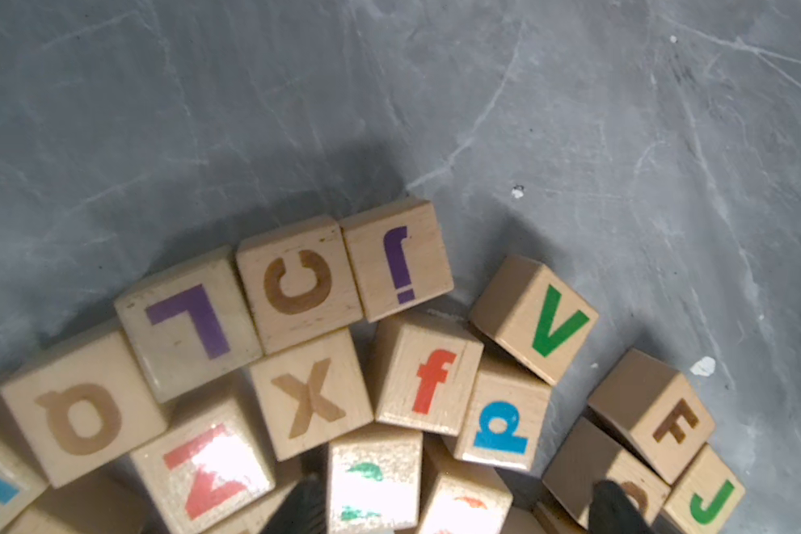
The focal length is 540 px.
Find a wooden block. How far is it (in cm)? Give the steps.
Position in the image: (530, 313)
Opposite edges: (490, 282), (579, 349)
Span in pixels = √((579 - 490)² + (349 - 282)²) = 111 px
Real span ≈ 3.8 cm
Distance from the camera = focal length × real span / span in pixels = 540 × 3.8 / 111 = 18.5 cm
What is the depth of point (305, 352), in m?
0.158
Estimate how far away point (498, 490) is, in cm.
18.1
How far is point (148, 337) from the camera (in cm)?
14.4
